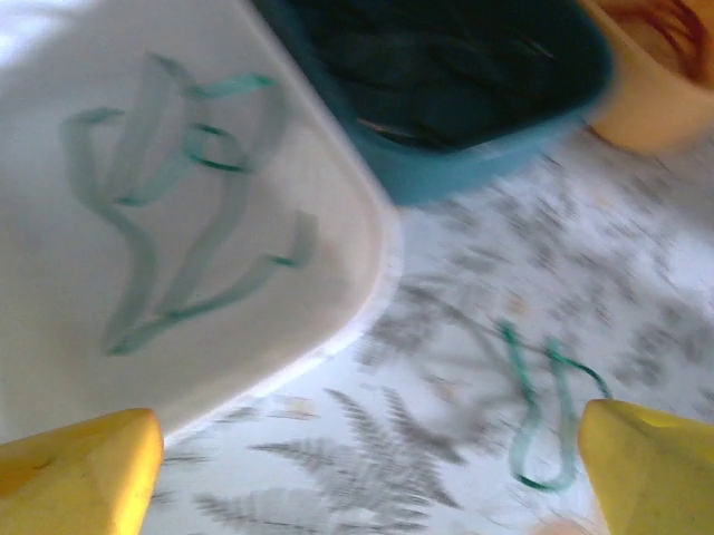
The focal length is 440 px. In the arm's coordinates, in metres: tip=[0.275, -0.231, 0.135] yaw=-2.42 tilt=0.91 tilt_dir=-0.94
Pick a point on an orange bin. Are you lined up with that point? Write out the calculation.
Orange bin: at (658, 110)
Spot straight below the gripper: (337, 455)
Gap right in the picture ≈ 0.180 m
Gap up in the picture ≈ 0.181 m
Picture right, in the arm's axes = (cos(yaw), sin(yaw)) = (cos(-2.42), sin(-2.42)) = (-0.751, -0.661)
Picture up, in the arm's axes = (-sin(yaw), cos(yaw)) = (0.661, -0.751)
Move = gap right × picture right + gap up × picture up = 0.180 × (-0.751, -0.661) + 0.181 × (0.661, -0.751) = (-0.016, -0.255) m
New position = tip + move = (0.275, -0.231) + (-0.016, -0.255) = (0.259, -0.486) m
Distance to move = √((-0.016)² + (-0.255)²) = 0.256 m
Lined up (within 0.02 m)? 0.256 ≥ 0.02, so no
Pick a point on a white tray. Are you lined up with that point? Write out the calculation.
White tray: at (70, 58)
Spot straight below the gripper: (337, 455)
Gap right in the picture ≈ -0.162 m
Gap up in the picture ≈ 0.211 m
Picture right, in the arm's axes = (cos(yaw), sin(yaw)) = (cos(-2.42), sin(-2.42)) = (-0.751, -0.661)
Picture up, in the arm's axes = (-sin(yaw), cos(yaw)) = (0.661, -0.751)
Move = gap right × picture right + gap up × picture up = -0.162 × (-0.751, -0.661) + 0.211 × (0.661, -0.751) = (0.261, -0.051) m
New position = tip + move = (0.275, -0.231) + (0.261, -0.051) = (0.536, -0.282) m
Distance to move = √(0.261² + (-0.051)²) = 0.266 m
Lined up (within 0.02 m)? 0.266 ≥ 0.02, so no
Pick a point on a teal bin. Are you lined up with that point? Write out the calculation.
Teal bin: at (450, 91)
Spot straight below the gripper: (337, 455)
Gap right in the picture ≈ 0.071 m
Gap up in the picture ≈ 0.225 m
Picture right, in the arm's axes = (cos(yaw), sin(yaw)) = (cos(-2.42), sin(-2.42)) = (-0.751, -0.661)
Picture up, in the arm's axes = (-sin(yaw), cos(yaw)) = (0.661, -0.751)
Move = gap right × picture right + gap up × picture up = 0.071 × (-0.751, -0.661) + 0.225 × (0.661, -0.751) = (0.095, -0.216) m
New position = tip + move = (0.275, -0.231) + (0.095, -0.216) = (0.370, -0.447) m
Distance to move = √(0.095² + (-0.216)²) = 0.236 m
Lined up (within 0.02 m)? 0.236 ≥ 0.02, so no
